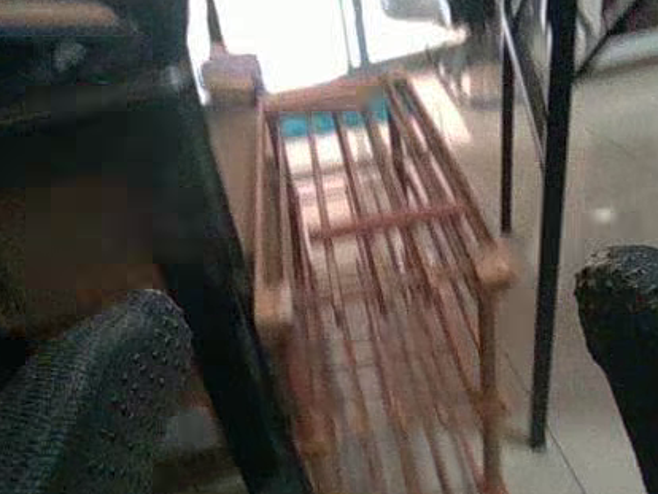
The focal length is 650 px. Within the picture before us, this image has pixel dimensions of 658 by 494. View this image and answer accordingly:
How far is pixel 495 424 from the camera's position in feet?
2.272

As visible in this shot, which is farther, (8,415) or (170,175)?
(170,175)

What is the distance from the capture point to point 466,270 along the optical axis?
1.999 feet

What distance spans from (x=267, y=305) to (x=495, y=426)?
0.295 m

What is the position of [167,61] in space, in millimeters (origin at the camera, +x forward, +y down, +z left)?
(500, -142, 123)

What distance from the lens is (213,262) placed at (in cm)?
56.8

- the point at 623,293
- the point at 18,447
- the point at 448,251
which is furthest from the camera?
the point at 448,251

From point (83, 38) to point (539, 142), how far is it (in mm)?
497

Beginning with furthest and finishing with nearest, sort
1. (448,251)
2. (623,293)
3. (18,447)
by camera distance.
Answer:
(448,251)
(623,293)
(18,447)

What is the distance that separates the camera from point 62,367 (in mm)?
71

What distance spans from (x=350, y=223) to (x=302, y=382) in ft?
0.537

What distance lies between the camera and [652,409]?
7.7 centimetres

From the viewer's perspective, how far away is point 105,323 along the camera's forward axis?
0.081 m

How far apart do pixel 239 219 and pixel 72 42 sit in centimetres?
24.8

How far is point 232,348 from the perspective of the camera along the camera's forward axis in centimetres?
62.3

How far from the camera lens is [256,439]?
0.696 m

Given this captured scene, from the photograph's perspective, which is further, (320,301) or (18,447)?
(320,301)

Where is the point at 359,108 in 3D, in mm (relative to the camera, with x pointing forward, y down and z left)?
(922, -195, -44)

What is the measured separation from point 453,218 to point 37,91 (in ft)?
1.292

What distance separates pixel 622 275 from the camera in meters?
0.087

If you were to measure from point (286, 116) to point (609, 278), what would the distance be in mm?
882

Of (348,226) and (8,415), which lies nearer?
(8,415)

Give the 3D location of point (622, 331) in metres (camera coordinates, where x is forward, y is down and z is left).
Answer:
(0.085, 0.011, -0.039)
